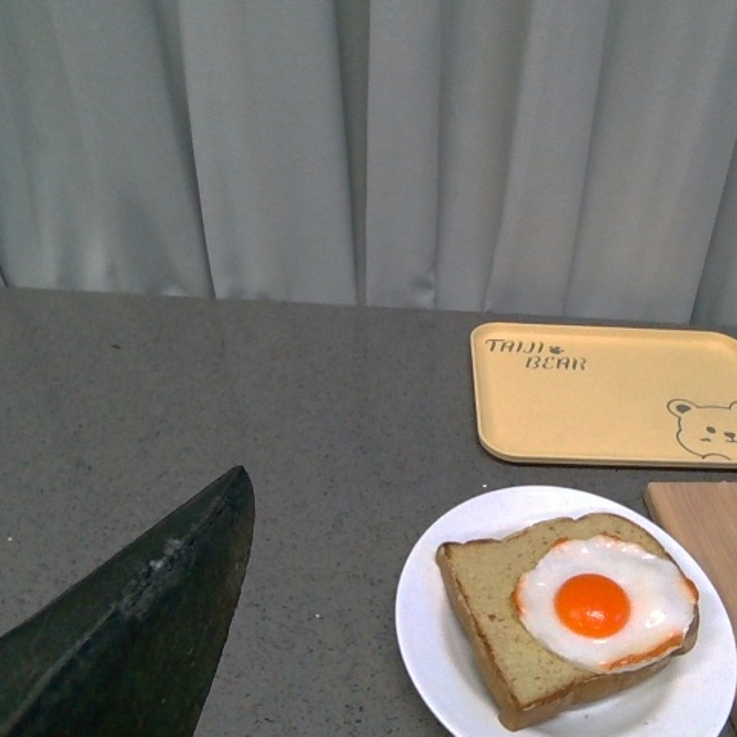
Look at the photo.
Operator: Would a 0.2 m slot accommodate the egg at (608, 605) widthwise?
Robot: Yes
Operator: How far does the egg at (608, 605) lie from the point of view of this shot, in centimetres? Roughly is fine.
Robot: 33 cm
